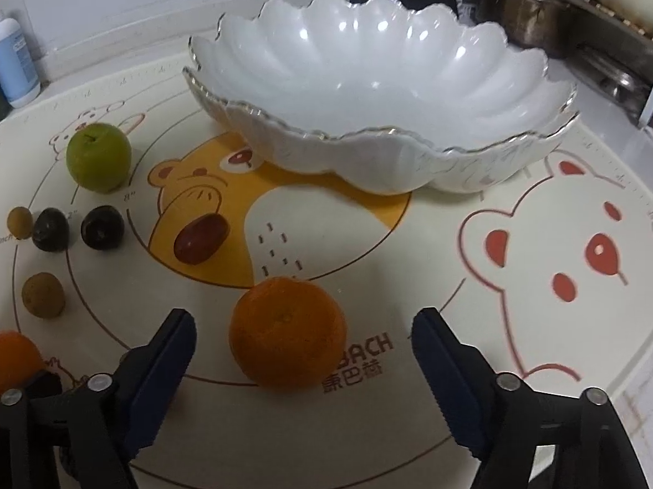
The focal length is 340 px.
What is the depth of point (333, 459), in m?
0.111
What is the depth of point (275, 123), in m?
0.141
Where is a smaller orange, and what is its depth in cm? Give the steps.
Pixel: (289, 333)
Opposite edges: (229, 324), (346, 346)
Apparent span = √((346 - 229)² + (346 - 324)²) = 119 px
Actual span ≈ 4.4 cm
Distance from the camera = focal length · actual span / apparent span = 340 · 4.4 / 119 = 12.6 cm
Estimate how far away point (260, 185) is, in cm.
21.4
